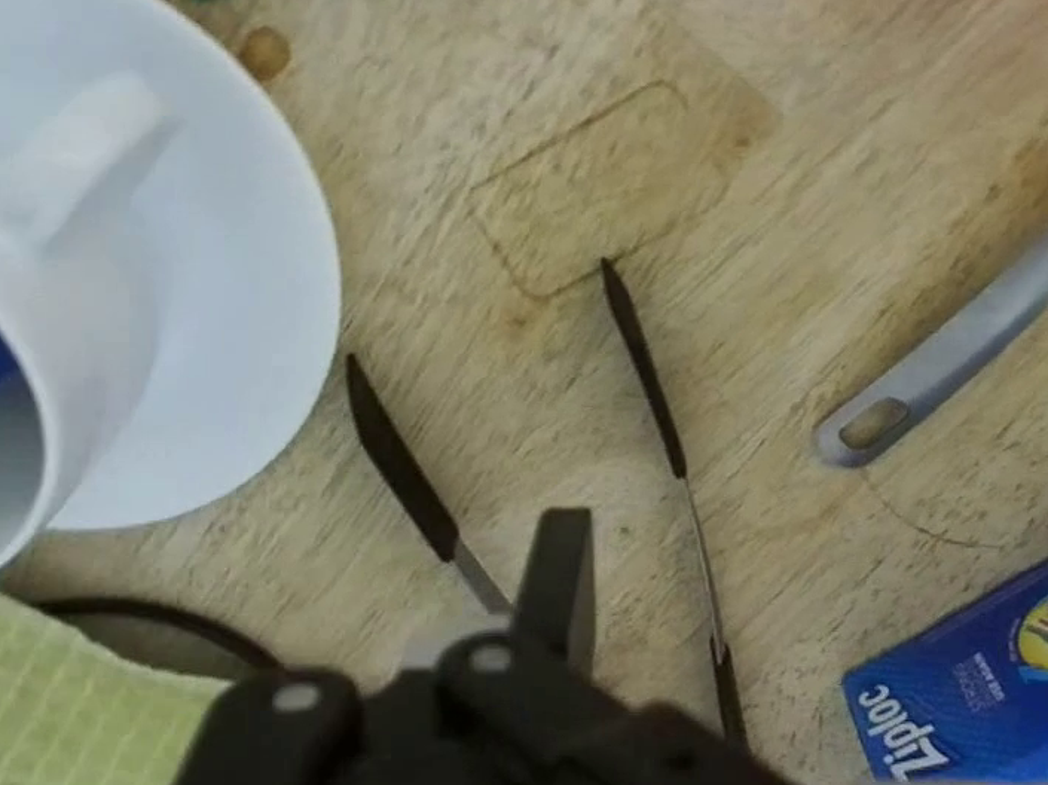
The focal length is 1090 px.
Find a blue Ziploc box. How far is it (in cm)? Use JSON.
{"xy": [983, 705], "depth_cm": 35.7}
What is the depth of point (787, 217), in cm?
33.5
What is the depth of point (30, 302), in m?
0.224
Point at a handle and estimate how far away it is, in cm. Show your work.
Position in the image: (72, 173)
Opposite edges: (6, 231), (158, 97)
Span in the image = √((158 − 6)² + (231 − 97)²) = 203 px
Actual span ≈ 4.6 cm
Depth = focal length × actual span ÷ span in the image = 1090 × 4.6 ÷ 203 = 24.7 cm
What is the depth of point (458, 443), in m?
0.357
